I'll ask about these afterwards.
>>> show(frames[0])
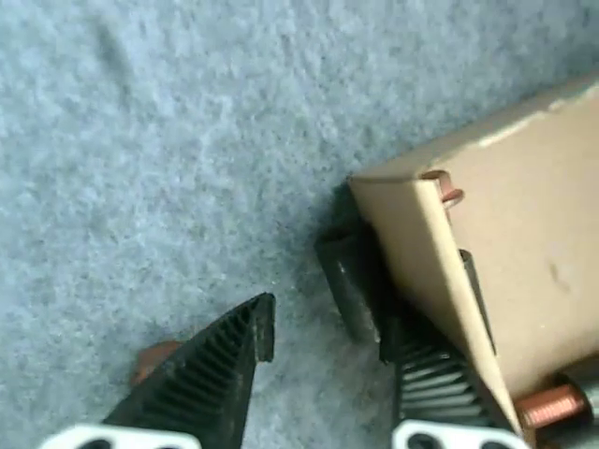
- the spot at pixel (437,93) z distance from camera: 5 in
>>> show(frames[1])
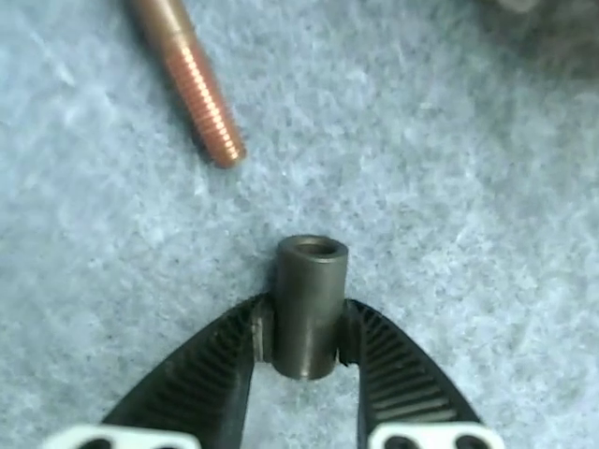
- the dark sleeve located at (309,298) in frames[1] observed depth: 4 in
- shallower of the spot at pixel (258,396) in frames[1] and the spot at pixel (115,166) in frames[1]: the spot at pixel (115,166) in frames[1]
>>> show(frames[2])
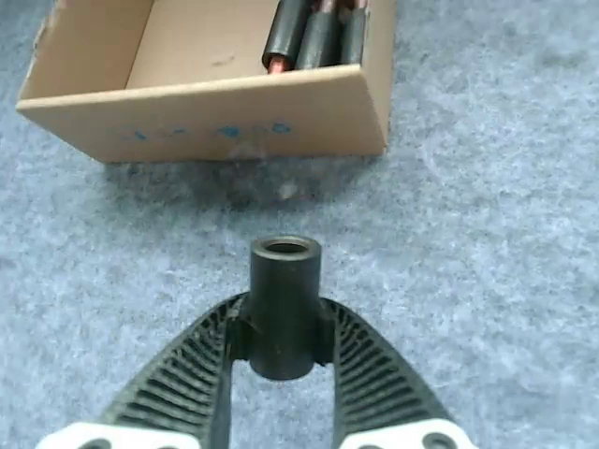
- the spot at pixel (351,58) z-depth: 7 in
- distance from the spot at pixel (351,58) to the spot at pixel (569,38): 3 in
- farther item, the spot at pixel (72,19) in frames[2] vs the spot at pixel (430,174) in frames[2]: the spot at pixel (72,19) in frames[2]
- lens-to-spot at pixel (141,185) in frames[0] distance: 5 in
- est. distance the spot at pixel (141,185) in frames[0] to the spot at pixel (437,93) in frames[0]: 4 in
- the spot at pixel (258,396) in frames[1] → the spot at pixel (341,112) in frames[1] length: 3 in
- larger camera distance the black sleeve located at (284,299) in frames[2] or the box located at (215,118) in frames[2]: the box
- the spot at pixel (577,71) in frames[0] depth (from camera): 6 in
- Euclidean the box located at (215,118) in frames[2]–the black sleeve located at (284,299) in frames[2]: 4 in
